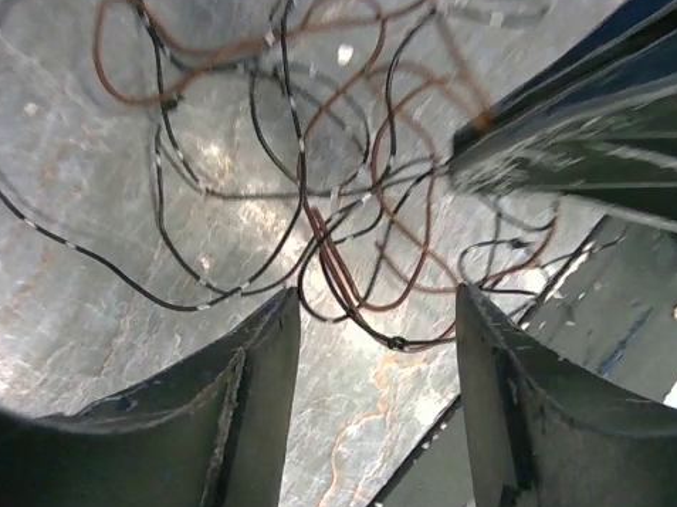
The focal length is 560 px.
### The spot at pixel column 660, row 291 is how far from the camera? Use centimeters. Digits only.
31

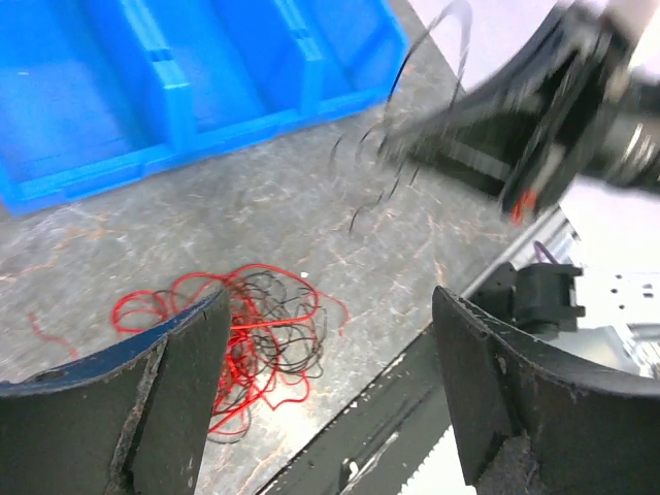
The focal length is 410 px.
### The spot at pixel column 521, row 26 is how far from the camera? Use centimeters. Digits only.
64

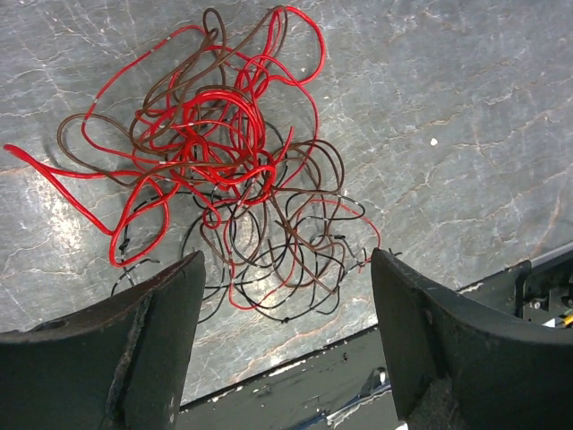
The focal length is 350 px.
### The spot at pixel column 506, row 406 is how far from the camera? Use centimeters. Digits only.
6

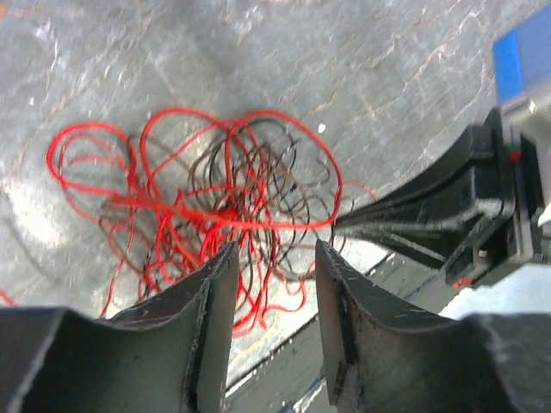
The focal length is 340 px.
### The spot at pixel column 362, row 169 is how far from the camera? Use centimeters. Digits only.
31

